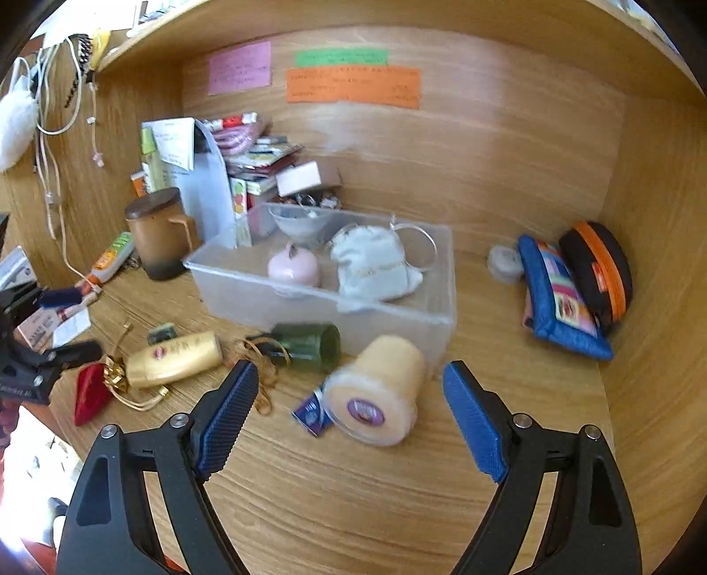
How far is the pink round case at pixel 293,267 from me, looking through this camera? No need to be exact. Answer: around 293 mm
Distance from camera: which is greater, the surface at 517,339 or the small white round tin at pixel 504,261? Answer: the small white round tin at pixel 504,261
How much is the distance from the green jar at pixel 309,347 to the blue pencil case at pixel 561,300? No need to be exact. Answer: around 266 mm
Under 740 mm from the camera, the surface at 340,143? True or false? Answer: true
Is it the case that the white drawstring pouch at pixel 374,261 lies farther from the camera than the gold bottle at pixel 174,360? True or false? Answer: true
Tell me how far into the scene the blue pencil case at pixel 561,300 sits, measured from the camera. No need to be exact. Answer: around 232 mm
